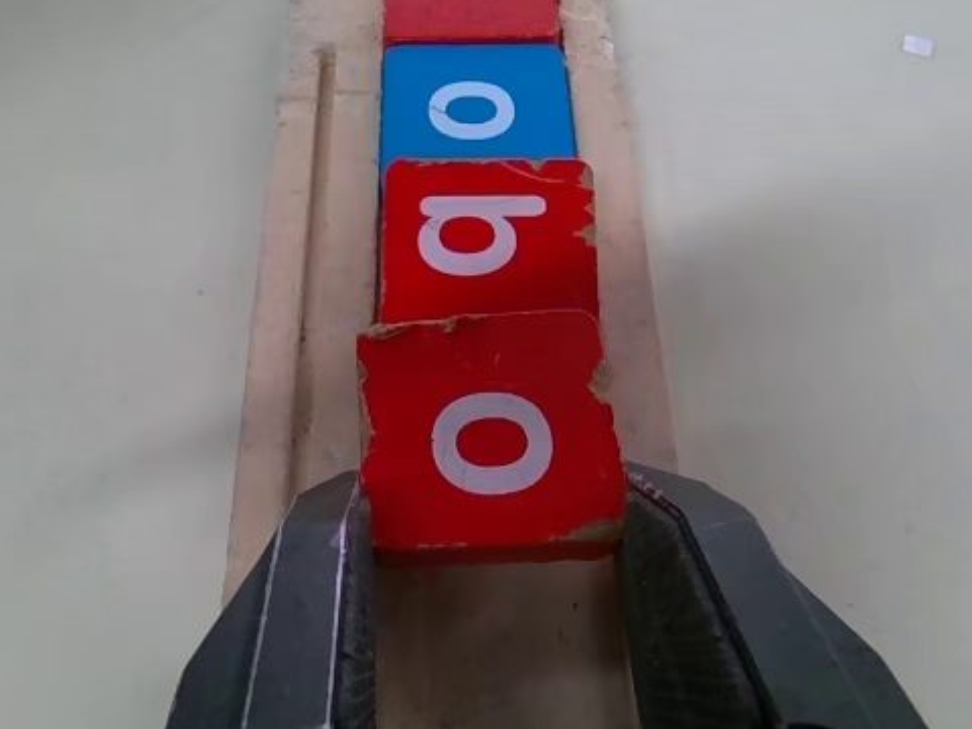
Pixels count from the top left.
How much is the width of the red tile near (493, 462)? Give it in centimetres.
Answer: 2.9 centimetres wide.
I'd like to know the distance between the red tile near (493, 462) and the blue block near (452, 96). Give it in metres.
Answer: approx 0.071 metres
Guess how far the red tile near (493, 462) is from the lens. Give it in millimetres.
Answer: It's about 93 millimetres away.
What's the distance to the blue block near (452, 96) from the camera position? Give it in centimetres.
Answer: Close to 13.1 centimetres.
